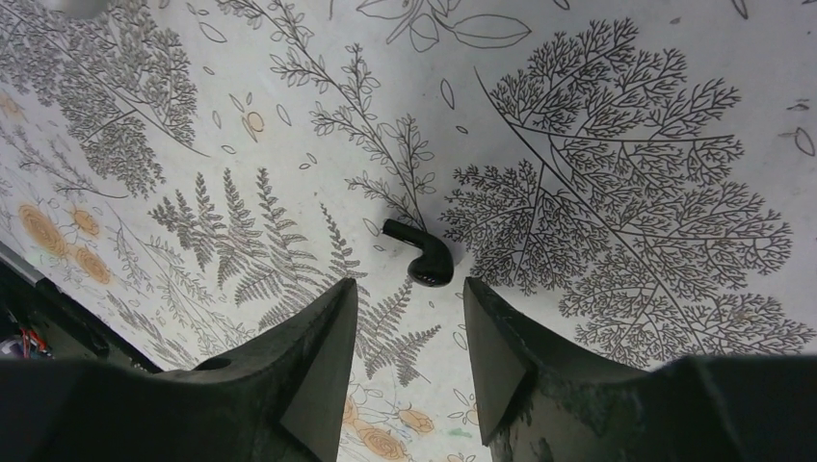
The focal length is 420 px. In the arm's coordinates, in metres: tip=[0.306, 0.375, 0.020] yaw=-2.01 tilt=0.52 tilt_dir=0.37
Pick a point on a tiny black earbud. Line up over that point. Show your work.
Tiny black earbud: pixel (433, 265)
Going straight down, the gripper lands at: (416, 277)
Error right in the image ≈ 0.006 m
Error up in the image ≈ 0.006 m
Image right, in the arm's axes = (cos(yaw), sin(yaw)) = (cos(-2.01), sin(-2.01)) = (-0.425, -0.905)
Image up, in the arm's axes = (-sin(yaw), cos(yaw)) = (0.905, -0.425)
Move = error right × image right + error up × image up = 0.006 × (-0.425, -0.905) + 0.006 × (0.905, -0.425) = (0.003, -0.008) m
New position = tip + move = (0.306, 0.375) + (0.003, -0.008) = (0.309, 0.367) m
Distance to move = √(0.003² + (-0.008)²) = 0.009 m
Lined up already (within 0.02 m)? 0.009 < 0.02, so yes
